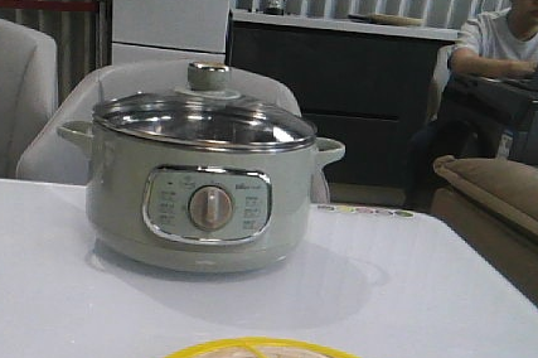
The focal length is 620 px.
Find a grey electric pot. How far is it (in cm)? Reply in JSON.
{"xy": [200, 182], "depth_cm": 56.4}
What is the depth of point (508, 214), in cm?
141.6
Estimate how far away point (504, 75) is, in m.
2.172
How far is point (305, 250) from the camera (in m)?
0.732
